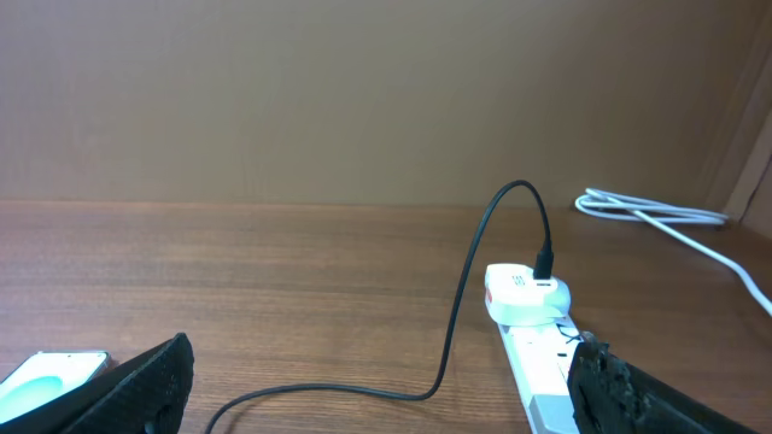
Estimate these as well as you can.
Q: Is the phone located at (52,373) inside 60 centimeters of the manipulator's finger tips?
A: yes
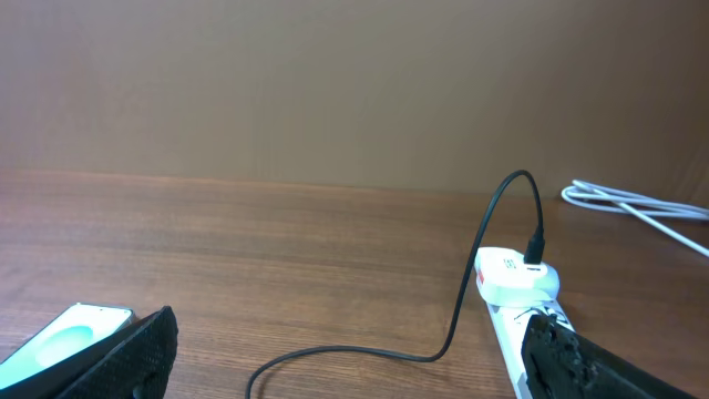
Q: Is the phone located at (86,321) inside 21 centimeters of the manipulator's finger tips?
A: no
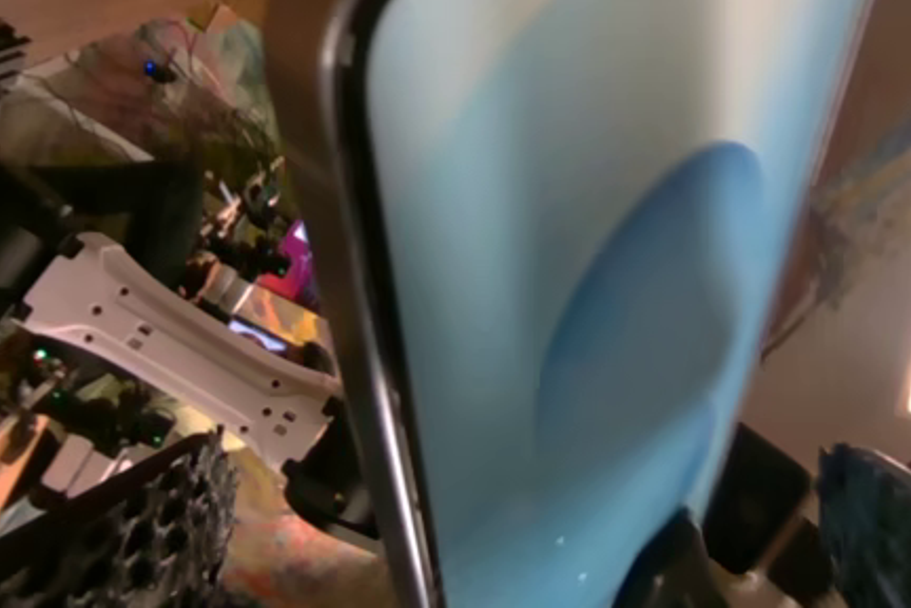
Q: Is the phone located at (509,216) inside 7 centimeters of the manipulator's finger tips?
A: yes
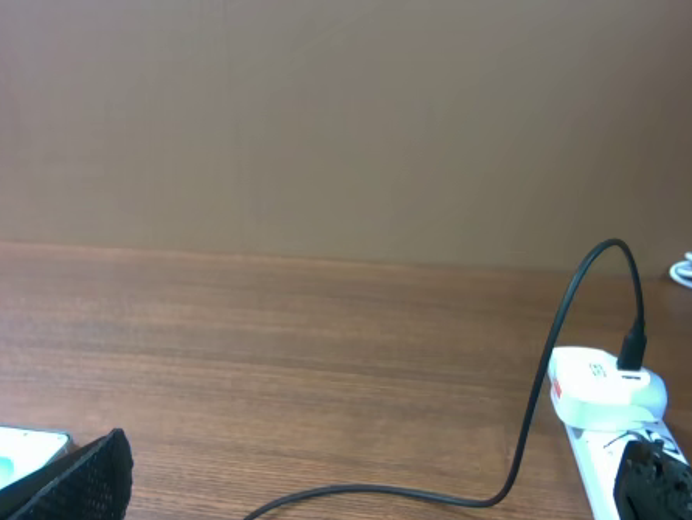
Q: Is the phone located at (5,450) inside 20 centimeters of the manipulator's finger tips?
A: no
